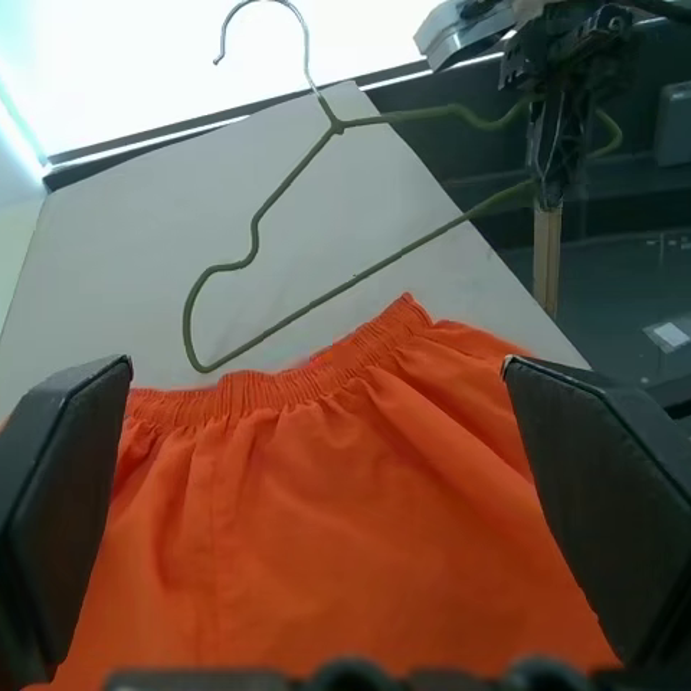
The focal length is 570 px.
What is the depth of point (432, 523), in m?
0.24
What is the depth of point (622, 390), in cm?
7.7
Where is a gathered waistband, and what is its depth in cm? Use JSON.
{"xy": [245, 392], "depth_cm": 32.6}
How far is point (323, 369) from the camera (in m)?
0.33
